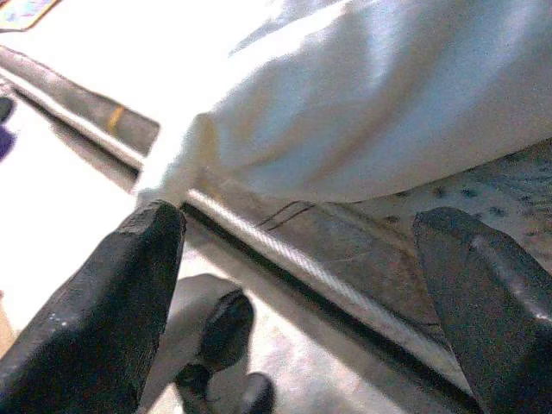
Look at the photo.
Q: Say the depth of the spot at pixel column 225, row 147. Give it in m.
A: 0.113 m
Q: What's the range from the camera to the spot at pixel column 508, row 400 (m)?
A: 0.064 m
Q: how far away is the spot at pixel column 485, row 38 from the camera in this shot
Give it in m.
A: 0.100 m
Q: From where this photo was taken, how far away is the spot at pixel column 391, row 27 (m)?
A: 0.098 m
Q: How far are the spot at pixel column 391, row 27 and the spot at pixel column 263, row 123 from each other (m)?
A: 0.045 m
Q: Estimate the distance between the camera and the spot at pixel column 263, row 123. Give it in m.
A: 0.108 m
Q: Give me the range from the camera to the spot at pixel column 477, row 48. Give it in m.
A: 0.101 m
